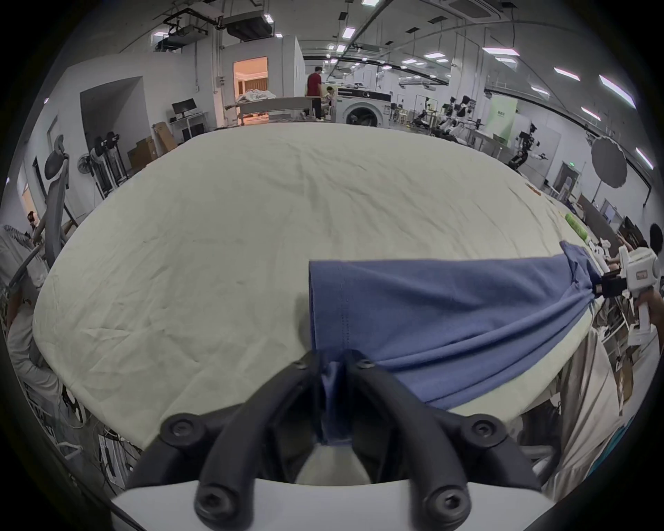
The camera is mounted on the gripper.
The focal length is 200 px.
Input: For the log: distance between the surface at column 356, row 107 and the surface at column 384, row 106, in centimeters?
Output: 29.8 centimeters
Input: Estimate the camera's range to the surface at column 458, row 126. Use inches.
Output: 132.0 inches
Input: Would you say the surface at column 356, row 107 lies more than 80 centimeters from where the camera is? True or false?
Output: true
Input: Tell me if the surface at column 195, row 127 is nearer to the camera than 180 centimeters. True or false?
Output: false
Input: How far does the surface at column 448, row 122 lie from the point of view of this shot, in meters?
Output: 3.842 meters
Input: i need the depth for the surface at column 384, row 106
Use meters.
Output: 1.524 meters
